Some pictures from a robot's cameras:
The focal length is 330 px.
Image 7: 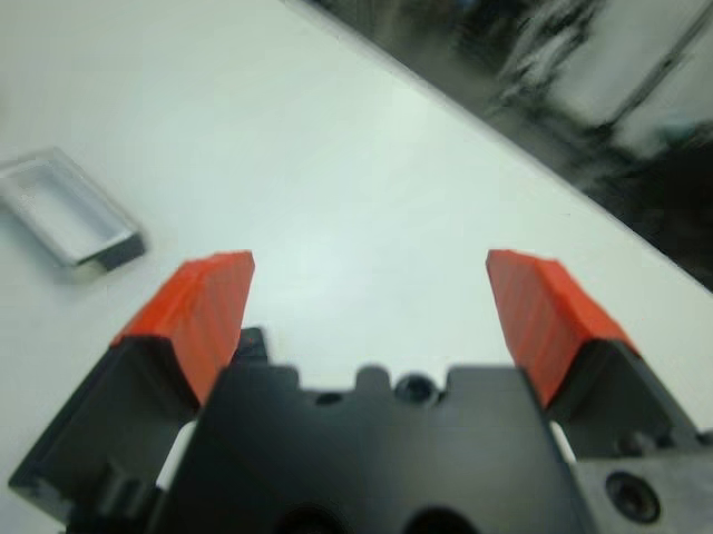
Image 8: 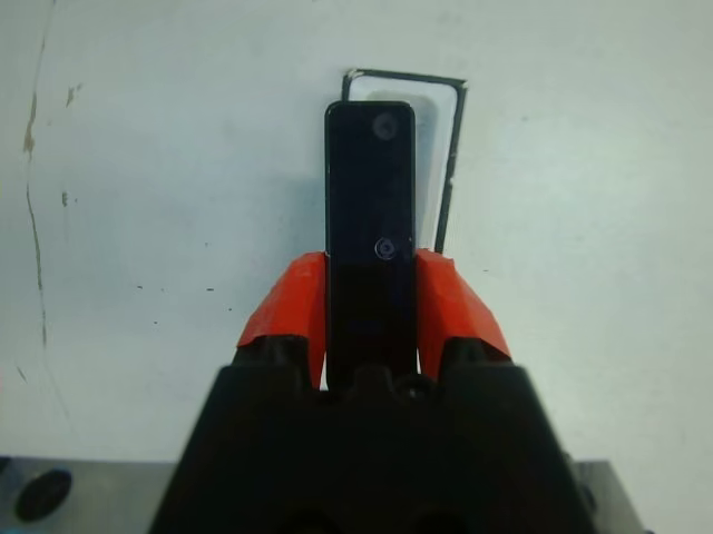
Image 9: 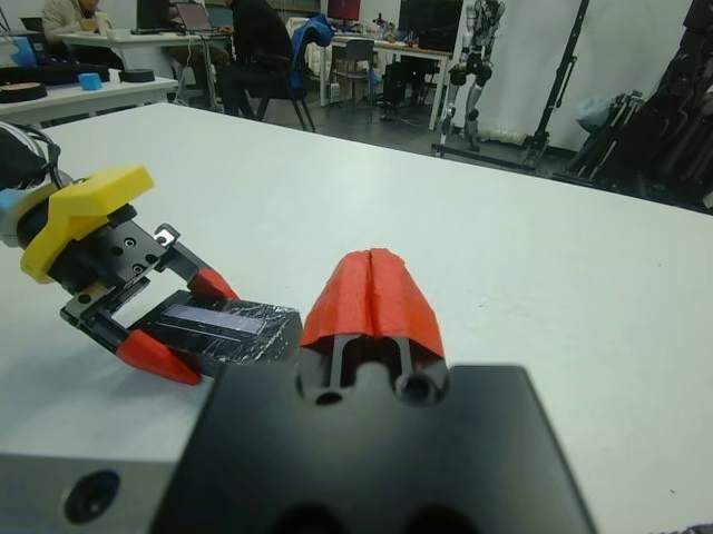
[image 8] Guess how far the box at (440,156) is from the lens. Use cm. about 13.8 centimetres
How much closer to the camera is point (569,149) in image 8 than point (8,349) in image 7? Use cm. 3.2 centimetres
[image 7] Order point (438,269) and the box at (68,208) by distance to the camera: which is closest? the box at (68,208)
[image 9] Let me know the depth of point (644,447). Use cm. about 22.2 centimetres
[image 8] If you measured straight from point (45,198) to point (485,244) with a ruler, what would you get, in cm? about 23.1 centimetres
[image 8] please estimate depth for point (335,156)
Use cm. about 10.9 centimetres
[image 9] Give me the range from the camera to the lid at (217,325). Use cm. about 23.2 centimetres
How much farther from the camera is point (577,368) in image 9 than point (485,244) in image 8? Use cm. 11.0 centimetres
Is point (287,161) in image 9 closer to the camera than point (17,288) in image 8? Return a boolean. false
